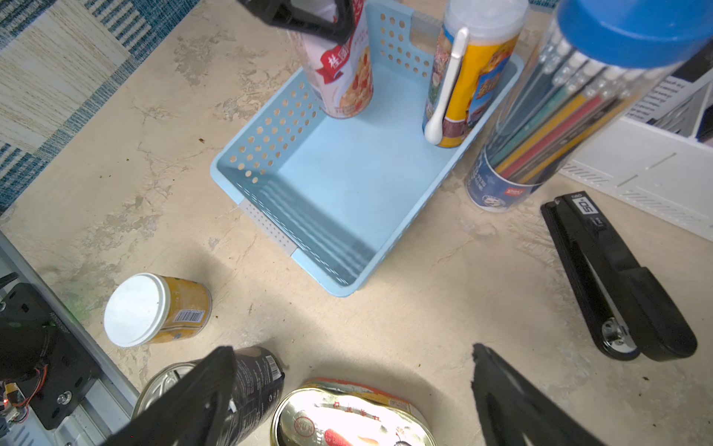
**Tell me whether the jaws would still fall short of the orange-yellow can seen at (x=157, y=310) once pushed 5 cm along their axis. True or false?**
True.

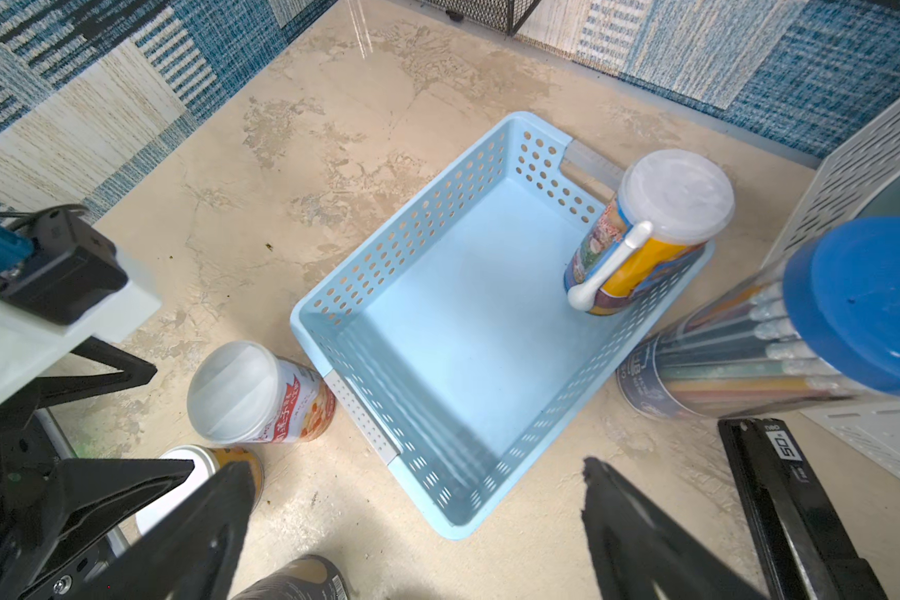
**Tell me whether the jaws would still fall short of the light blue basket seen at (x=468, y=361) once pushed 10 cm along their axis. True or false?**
True.

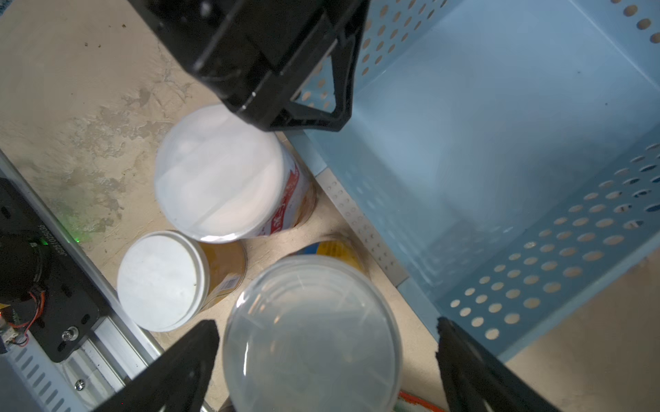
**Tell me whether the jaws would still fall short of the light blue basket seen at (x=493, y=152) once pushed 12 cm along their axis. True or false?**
True.

